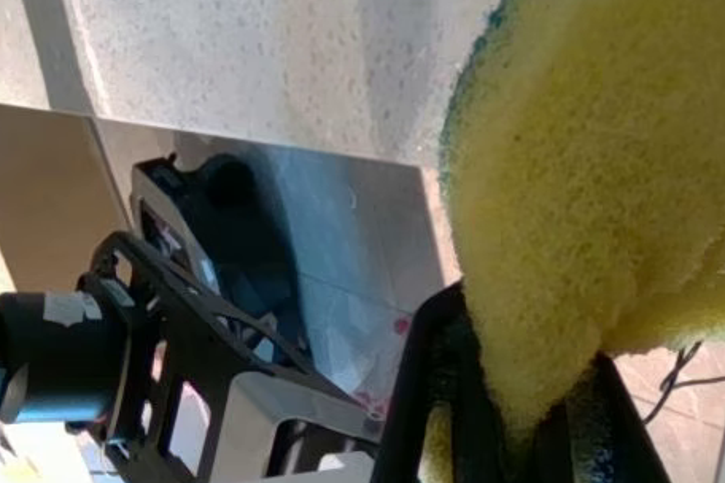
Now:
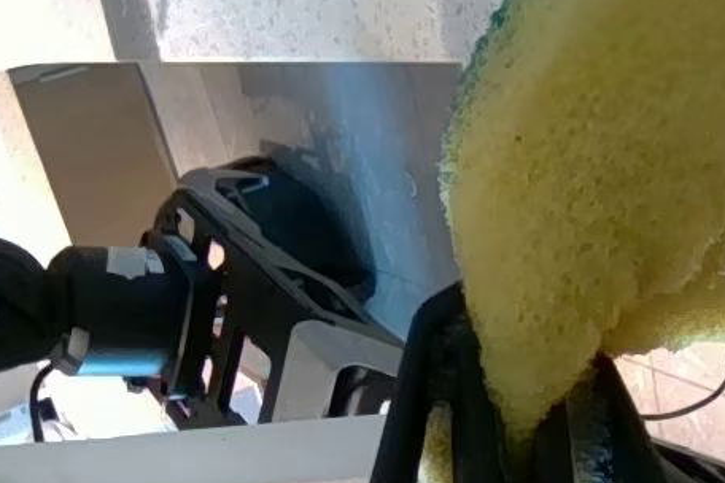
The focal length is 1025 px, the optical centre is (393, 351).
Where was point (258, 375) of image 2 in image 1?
[198, 422]
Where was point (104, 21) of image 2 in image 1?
[38, 70]
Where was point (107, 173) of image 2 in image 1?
[43, 196]
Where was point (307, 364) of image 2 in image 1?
[247, 415]
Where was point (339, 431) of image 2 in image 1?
out of view
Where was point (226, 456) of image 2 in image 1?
out of view
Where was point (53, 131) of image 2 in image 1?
out of view
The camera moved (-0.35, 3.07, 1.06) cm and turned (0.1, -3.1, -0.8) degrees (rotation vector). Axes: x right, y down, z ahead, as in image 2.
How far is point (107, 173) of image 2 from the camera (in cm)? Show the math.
Match in image 1: (43, 196)
Lens distortion: small
With the camera's turn undone = (43, 196) rotated by (-0.1, 3.1, 0.8) degrees = (106, 196)
Shift in y = 196 − 173 = 23 px
Pixels from centre = 196 − 351 = -155 px
Depth = (focal length × move down − pixels from centre × move ahead) ÷ shift = (1025 × 3.07 − (-155) × 1.06) ÷ 23 = (3146.75 − (-164.3)) ÷ 23 = 3311.05 ÷ 23 = 144.0 cm
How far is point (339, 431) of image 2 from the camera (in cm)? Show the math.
Match in image 1: out of view, so can't triangulate
Depth ≈ 46.7 cm
